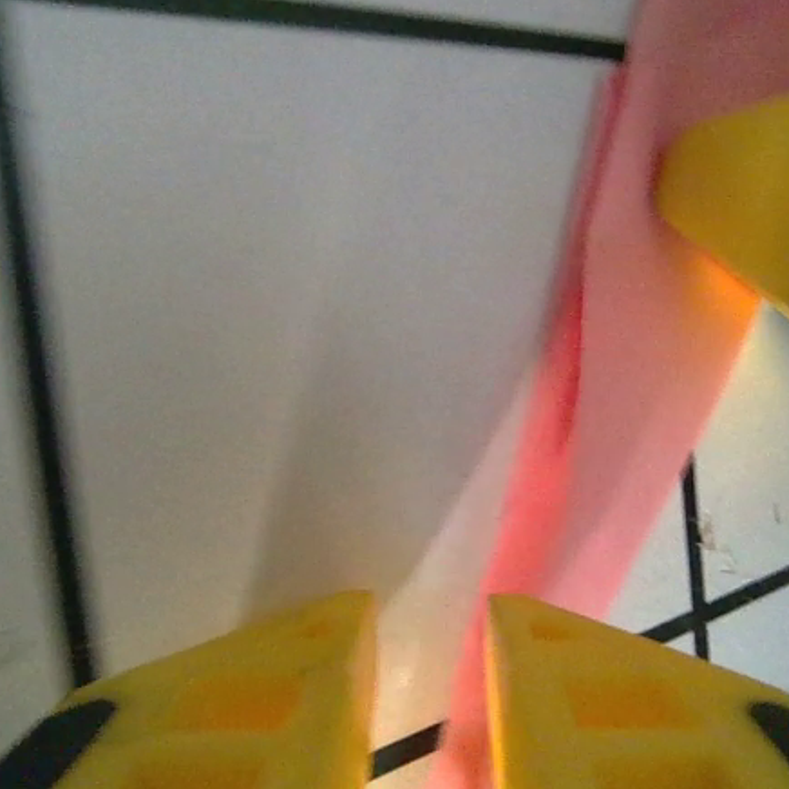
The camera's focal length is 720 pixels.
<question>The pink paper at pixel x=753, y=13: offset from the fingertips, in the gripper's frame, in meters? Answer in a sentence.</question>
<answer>In the end effector's own frame, reaching the pink paper at pixel x=753, y=13 takes a move of 0.062m to the right, 0.072m up and 0.083m forward.</answer>
